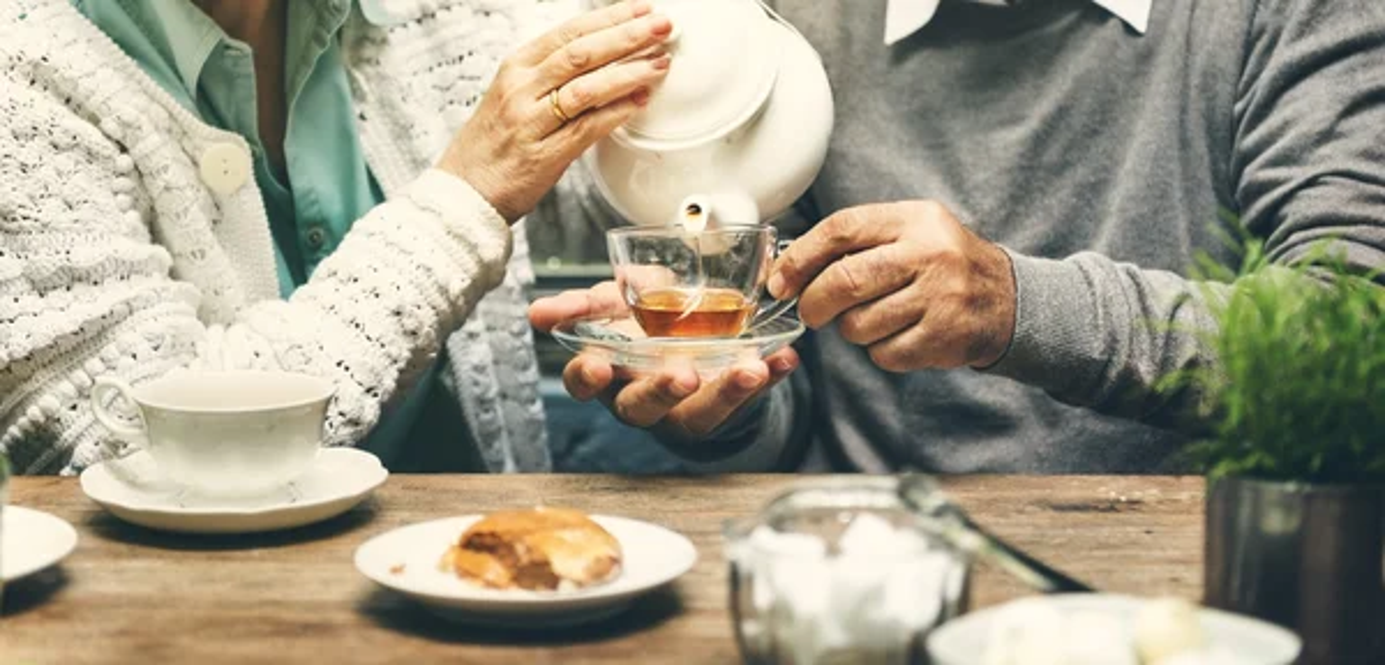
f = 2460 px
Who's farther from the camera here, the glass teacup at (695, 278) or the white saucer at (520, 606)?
the glass teacup

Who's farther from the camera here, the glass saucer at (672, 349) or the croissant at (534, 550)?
the glass saucer

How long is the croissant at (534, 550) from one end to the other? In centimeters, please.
7.9 cm

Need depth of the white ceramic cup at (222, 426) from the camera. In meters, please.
1.233 m

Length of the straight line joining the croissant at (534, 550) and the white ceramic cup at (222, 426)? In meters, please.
0.219 m

